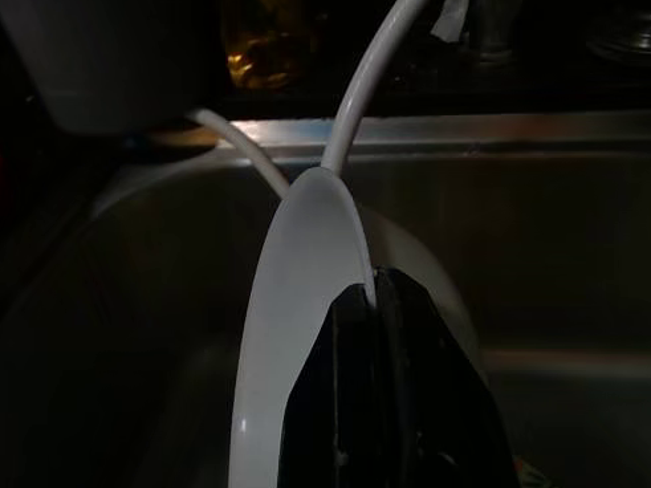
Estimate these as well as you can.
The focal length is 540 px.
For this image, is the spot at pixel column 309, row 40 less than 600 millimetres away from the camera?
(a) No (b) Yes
b

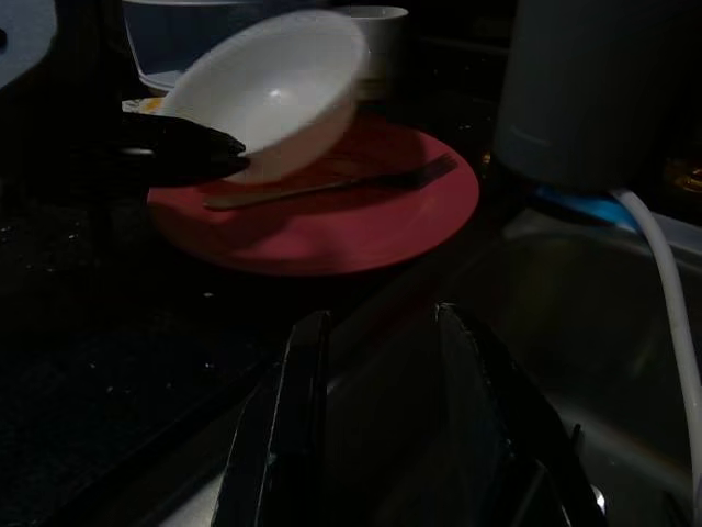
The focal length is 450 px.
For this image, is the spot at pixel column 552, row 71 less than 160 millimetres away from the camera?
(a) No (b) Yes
a

